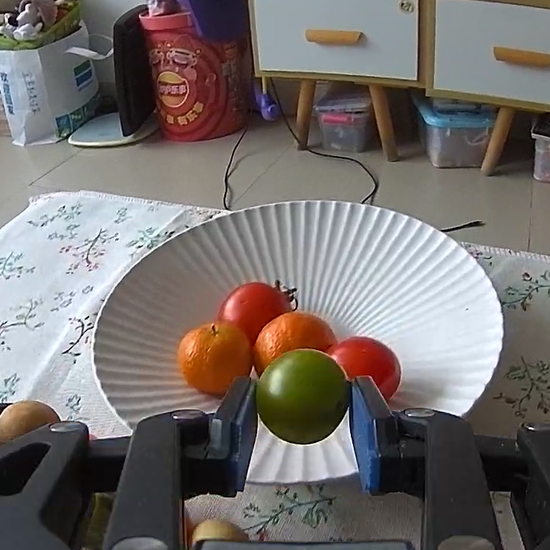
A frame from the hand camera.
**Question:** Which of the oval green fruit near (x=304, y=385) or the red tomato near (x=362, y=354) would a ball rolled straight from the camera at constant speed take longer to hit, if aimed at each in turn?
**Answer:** the red tomato

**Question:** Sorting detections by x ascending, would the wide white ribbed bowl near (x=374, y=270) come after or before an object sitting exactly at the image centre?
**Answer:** after

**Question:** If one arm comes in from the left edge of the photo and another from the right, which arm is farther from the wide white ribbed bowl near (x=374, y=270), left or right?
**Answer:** left

